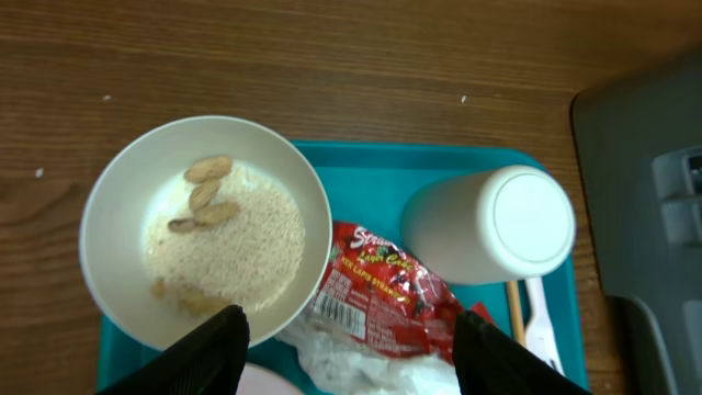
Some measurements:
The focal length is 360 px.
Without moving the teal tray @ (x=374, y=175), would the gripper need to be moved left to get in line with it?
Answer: no
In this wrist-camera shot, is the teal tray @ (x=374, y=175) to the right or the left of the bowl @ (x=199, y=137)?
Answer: right
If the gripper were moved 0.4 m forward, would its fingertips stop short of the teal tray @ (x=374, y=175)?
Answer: no
